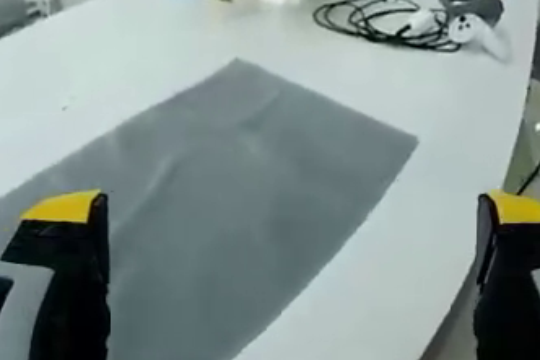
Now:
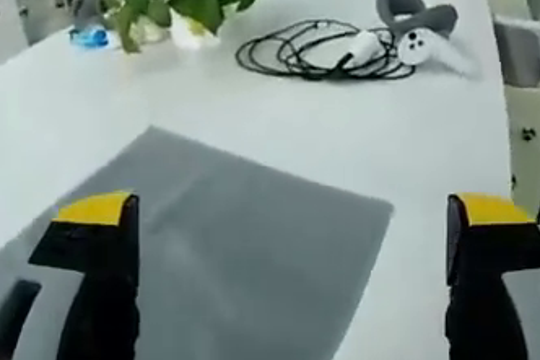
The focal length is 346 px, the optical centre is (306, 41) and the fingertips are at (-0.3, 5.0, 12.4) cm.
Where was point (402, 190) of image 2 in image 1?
[429, 132]
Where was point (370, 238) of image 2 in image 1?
[395, 160]
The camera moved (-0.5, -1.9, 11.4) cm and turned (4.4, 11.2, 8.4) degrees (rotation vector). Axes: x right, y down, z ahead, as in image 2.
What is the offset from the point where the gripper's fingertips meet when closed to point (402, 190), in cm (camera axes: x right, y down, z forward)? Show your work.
In image 1: (429, 132)
Lens distortion: too large to triangulate
Depth by eye ~ 31.5 cm
Right of the camera ~ 9.6 cm
Down from the camera ~ 14.9 cm
Offset = (right, down, depth) - fingertips = (9.6, 14.9, 31.5) - (-0.3, 5.0, 12.4) = (9.9, 9.9, 19.1) cm
Would the fingertips close on that exact spot? no
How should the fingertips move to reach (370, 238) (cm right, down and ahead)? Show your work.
In image 1: (395, 160)
Lens distortion: too large to triangulate
Depth by eye ~ 26.7 cm
Right of the camera ~ 5.6 cm
Down from the camera ~ 17.4 cm
Offset = (right, down, depth) - fingertips = (5.6, 17.4, 26.7) - (-0.3, 5.0, 12.4) = (5.9, 12.4, 14.3) cm
Would the fingertips close on that exact spot? no
